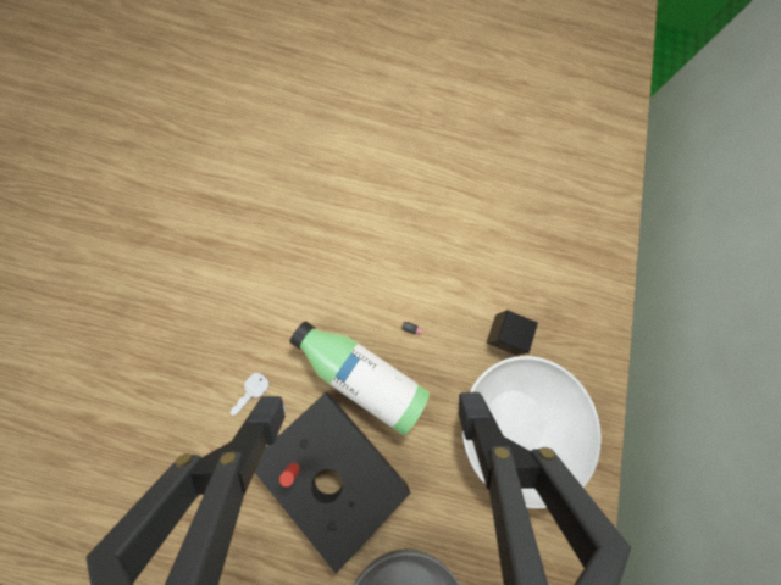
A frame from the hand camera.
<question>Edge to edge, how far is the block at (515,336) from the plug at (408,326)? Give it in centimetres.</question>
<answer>7.9</answer>
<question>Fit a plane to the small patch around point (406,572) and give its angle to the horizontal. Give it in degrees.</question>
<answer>0</answer>
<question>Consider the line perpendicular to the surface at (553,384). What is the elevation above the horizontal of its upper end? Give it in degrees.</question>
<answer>44</answer>
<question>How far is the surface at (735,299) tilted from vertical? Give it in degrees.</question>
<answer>0</answer>
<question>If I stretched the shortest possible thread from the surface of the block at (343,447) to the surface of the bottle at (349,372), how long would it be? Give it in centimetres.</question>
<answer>1.0</answer>
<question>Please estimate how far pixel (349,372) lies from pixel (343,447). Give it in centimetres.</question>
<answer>8.1</answer>
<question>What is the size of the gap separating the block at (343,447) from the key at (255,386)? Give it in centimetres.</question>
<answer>4.7</answer>
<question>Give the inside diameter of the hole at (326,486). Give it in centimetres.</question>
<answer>3.2</answer>
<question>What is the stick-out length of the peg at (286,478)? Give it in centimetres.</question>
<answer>2.8</answer>
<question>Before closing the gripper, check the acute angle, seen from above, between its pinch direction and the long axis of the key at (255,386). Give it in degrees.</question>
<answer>51</answer>
